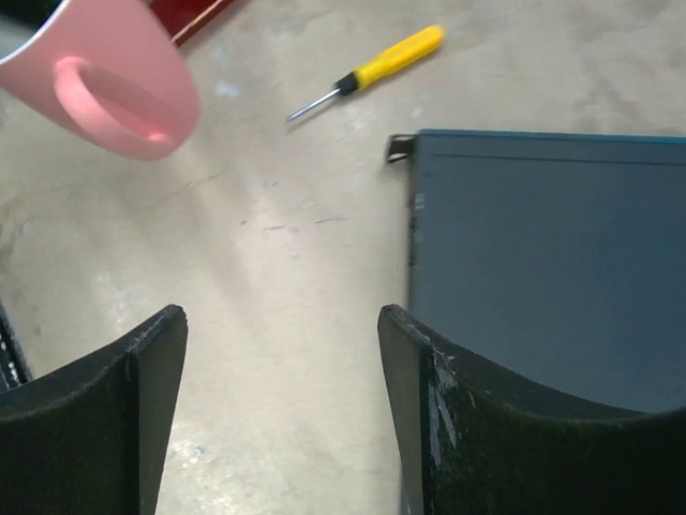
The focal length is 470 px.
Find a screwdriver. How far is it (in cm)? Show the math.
Position in the image: (413, 48)
Opposite edges: (286, 120), (444, 31)
Span in the image = sqrt((444 - 286)^2 + (120 - 31)^2) = 181 px
Physical span ≈ 14.7 cm
Depth = focal length * physical span / span in the image = 470 * 14.7 / 181 = 38.2 cm
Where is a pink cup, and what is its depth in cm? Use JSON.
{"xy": [93, 69], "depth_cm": 21.2}
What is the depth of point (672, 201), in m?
0.312
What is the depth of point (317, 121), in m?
0.388
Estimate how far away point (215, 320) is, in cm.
36.7
